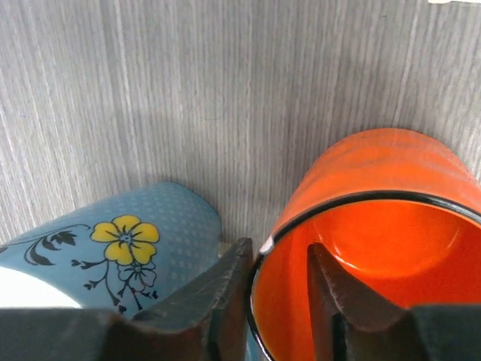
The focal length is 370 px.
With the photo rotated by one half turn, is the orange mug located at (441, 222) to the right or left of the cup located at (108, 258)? left
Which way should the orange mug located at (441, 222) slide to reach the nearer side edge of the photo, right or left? right
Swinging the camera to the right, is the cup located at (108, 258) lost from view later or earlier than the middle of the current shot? earlier
